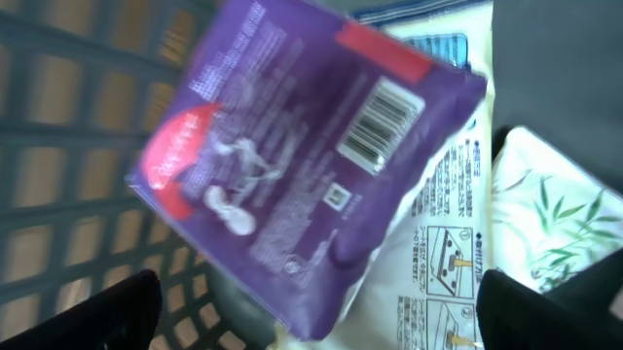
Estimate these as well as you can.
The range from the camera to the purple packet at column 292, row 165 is 0.13 meters.
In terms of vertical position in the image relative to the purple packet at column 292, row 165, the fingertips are further down.
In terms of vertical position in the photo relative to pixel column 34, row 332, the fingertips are further up.
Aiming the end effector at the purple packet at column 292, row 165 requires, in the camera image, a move up.
